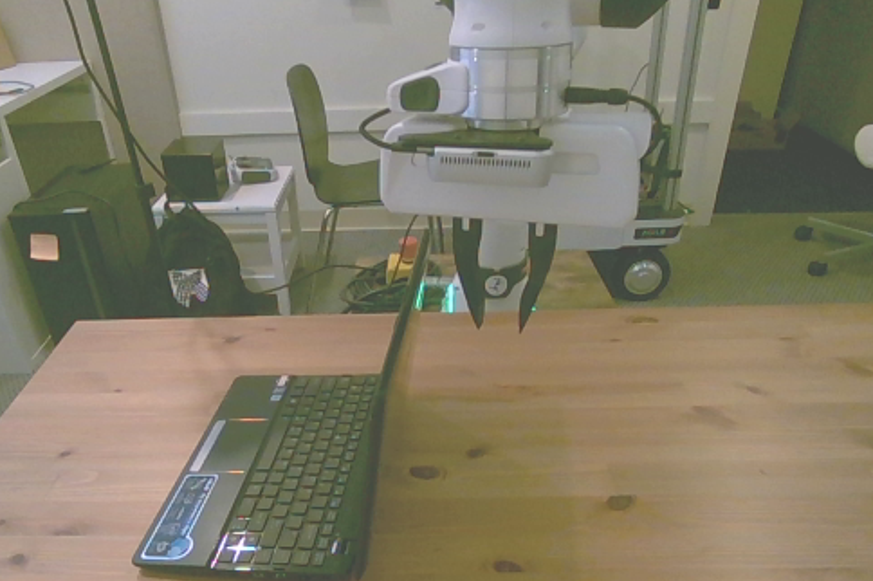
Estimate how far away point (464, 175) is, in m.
0.543
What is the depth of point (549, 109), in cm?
49.0
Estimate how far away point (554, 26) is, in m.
0.467
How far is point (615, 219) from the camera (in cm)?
51.9
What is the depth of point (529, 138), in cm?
50.7
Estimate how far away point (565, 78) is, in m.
0.490
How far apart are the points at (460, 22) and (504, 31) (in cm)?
3.6
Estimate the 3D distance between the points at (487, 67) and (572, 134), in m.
0.077
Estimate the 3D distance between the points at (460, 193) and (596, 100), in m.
0.117
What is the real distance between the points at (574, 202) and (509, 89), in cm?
9.7
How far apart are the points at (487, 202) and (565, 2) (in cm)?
14.4
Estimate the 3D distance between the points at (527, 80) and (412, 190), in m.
0.127
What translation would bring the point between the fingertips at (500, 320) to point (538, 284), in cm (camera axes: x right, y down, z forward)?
2.4, -2.6, -4.0
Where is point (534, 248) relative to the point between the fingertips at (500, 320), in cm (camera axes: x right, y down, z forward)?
1.9, -5.3, -5.3
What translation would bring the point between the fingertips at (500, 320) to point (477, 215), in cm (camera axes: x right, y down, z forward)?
-2.6, -8.0, -4.7
